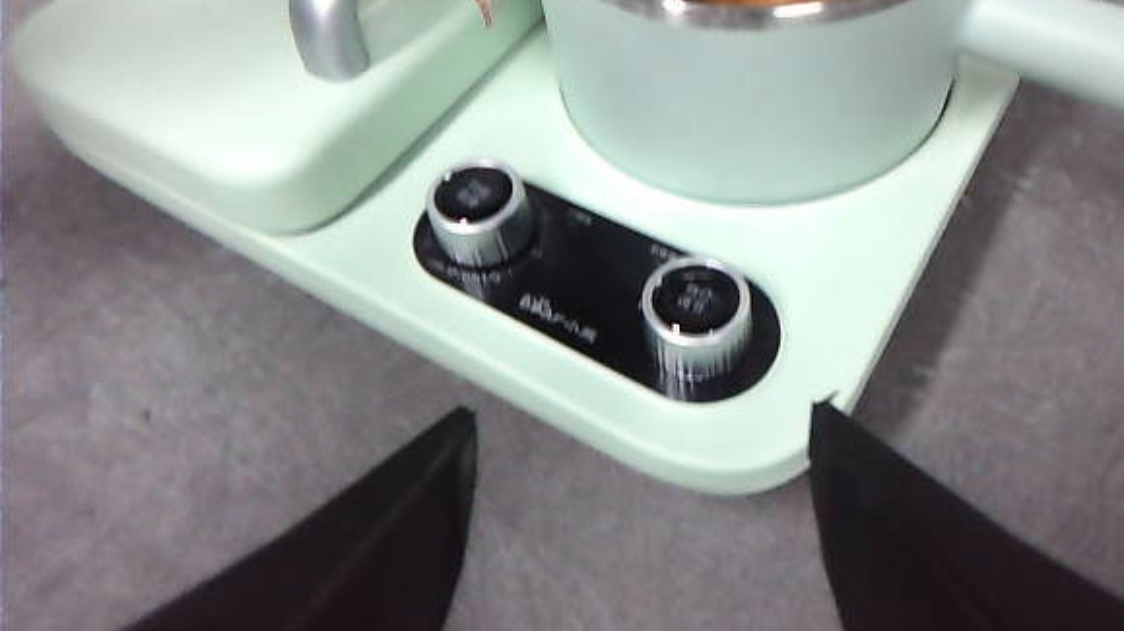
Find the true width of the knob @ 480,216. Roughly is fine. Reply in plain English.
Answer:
Best guess: 3 cm.
